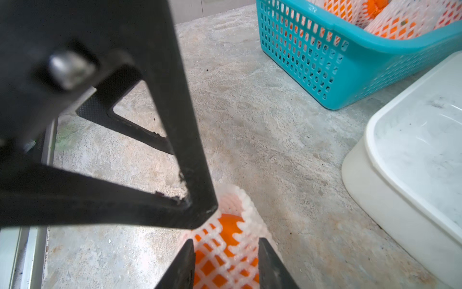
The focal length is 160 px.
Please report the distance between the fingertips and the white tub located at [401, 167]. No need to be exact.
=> About 23 centimeters
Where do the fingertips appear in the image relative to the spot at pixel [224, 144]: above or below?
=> Below
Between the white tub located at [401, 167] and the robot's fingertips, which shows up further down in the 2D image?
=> The robot's fingertips
